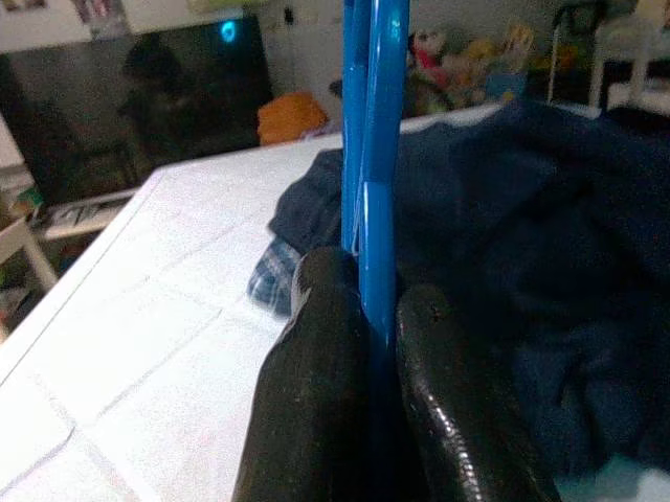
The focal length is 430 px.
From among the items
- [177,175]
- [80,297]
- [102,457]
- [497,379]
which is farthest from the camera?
[177,175]

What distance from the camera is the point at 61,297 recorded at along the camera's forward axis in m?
0.38

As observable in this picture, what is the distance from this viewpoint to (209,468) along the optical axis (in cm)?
20.2

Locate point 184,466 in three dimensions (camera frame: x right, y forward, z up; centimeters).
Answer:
(-7.5, 20.4, -10.6)

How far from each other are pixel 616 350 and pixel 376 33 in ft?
0.55

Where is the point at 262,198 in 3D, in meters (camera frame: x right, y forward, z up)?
(-0.102, 0.562, 0.065)

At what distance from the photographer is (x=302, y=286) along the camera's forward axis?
80 millimetres

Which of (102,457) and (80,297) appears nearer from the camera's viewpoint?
(102,457)

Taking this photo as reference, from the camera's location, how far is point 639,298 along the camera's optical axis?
0.625ft

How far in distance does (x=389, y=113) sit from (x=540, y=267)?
140 mm

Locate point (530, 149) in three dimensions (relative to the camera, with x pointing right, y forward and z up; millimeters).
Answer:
(91, 205, 47)

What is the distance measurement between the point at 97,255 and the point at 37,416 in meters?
0.25

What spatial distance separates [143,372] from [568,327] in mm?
245

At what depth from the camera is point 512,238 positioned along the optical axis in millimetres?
193

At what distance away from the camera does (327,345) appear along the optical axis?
64 millimetres

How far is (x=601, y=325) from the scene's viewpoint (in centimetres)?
18.5

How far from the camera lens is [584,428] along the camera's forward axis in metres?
0.16

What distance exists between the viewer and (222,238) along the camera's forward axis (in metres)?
0.46

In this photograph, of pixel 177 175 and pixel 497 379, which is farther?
pixel 177 175

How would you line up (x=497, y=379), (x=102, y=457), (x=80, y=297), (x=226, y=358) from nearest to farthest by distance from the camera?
1. (x=497, y=379)
2. (x=102, y=457)
3. (x=226, y=358)
4. (x=80, y=297)

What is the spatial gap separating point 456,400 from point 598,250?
0.545 feet

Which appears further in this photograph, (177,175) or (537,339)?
(177,175)
